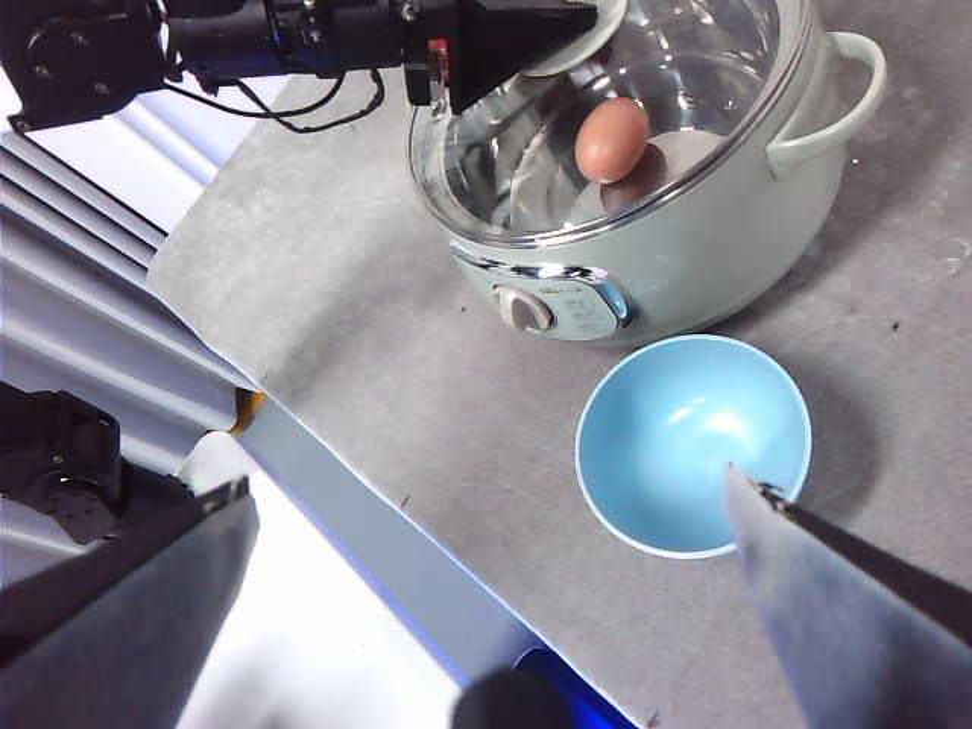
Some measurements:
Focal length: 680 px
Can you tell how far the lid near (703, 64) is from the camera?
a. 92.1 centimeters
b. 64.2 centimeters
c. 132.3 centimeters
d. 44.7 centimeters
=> d. 44.7 centimeters
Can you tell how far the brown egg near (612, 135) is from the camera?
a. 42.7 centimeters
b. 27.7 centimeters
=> a. 42.7 centimeters
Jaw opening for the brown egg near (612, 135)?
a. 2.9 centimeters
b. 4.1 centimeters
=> b. 4.1 centimeters
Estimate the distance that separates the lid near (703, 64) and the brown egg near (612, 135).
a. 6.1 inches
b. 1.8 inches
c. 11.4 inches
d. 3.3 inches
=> d. 3.3 inches
